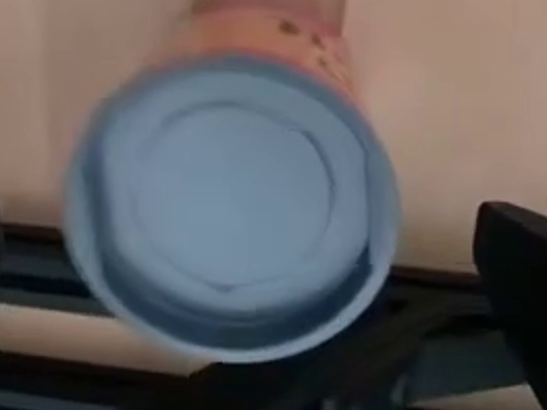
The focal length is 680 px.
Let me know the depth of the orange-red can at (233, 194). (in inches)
4.9 in

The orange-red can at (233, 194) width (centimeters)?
6.1 cm

